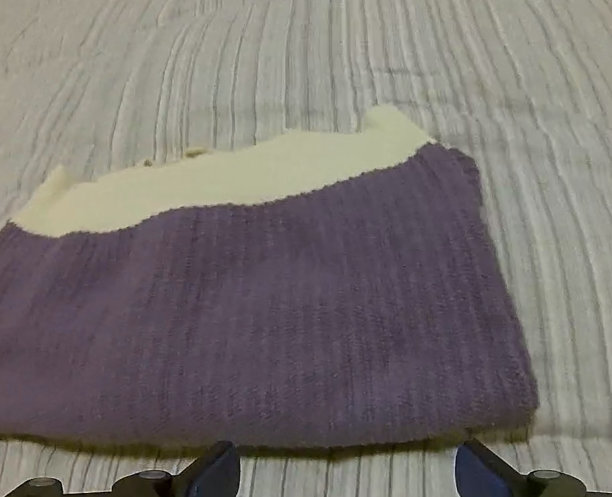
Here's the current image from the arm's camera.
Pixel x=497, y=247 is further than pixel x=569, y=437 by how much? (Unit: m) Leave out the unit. 0.078
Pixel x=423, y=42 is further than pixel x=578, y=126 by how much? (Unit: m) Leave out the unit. 0.099
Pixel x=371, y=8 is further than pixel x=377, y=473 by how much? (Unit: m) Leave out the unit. 0.264
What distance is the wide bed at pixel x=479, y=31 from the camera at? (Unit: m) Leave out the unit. 0.466
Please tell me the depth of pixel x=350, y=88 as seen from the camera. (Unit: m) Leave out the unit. 0.456
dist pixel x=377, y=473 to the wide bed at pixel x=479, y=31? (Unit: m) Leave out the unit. 0.430
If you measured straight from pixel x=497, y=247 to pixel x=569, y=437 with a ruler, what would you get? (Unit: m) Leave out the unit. 0.136
